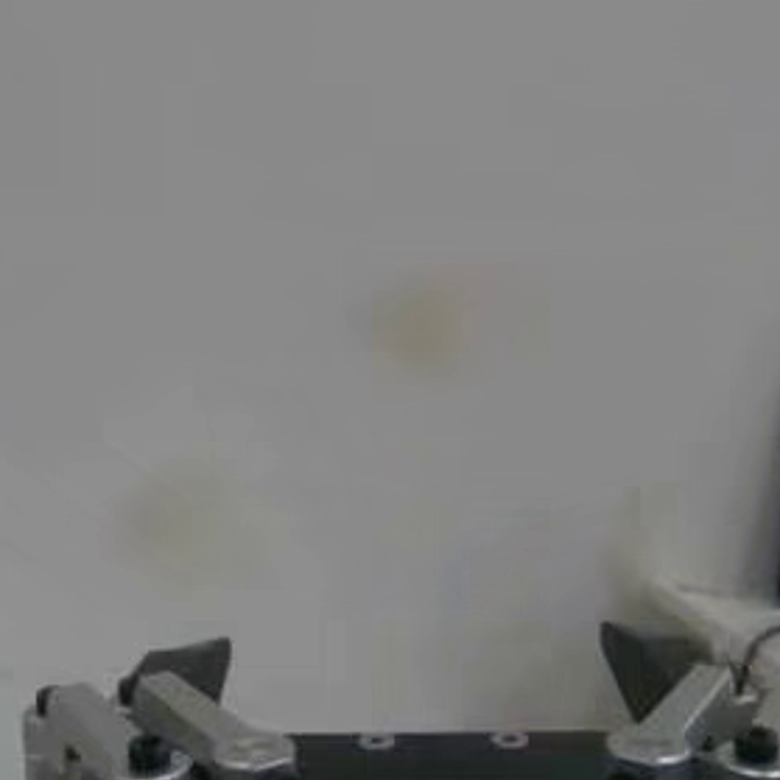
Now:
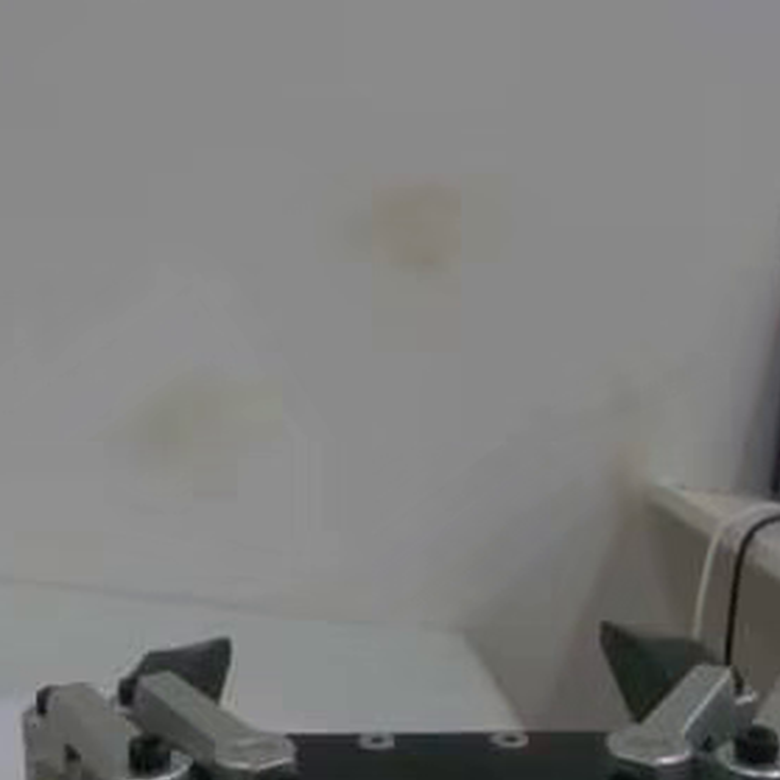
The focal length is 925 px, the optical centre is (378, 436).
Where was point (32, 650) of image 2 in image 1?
[7, 753]
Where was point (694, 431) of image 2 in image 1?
[697, 530]
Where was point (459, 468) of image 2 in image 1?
[456, 565]
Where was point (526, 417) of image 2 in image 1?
[525, 514]
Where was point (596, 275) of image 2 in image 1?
[597, 371]
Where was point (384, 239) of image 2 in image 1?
[383, 333]
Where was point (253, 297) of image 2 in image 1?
[249, 390]
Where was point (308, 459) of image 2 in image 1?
[302, 554]
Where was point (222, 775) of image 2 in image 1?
on the gripper
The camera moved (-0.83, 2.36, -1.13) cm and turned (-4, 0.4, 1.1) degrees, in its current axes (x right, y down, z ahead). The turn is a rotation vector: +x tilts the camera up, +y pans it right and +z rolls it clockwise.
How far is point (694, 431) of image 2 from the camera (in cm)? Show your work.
Match in image 1: (697, 530)
Lens distortion: small
Without the rotation = (697, 530) rotated by (4, -0.4, -1.1) degrees = (690, 459)
Disparity in y = 459 − 431 = 28 px
Pixels from centre = 459 − 436 = 23 px
Depth = (focal length × move down − pixels from centre × move ahead) ÷ disparity = (925 × 2.36 − 23 × (-1.13)) ÷ 28 = (2183 − (-25.99)) ÷ 28 = 2208.99 ÷ 28 = 78.9 cm
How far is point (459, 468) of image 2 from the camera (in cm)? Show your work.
Match in image 1: (456, 565)
Lens distortion: small
Without the rotation = (456, 565) rotated by (4, -0.4, -1.1) degrees = (451, 498)
Disparity in y = 498 − 468 = 30 px
Pixels from centre = 498 − 436 = 62 px
Depth = (focal length × move down − pixels from centre × move ahead) ÷ disparity = (925 × 2.36 − 62 × (-1.13)) ÷ 30 = (2183 − (-70.06)) ÷ 30 = 2253.06 ÷ 30 = 75.1 cm
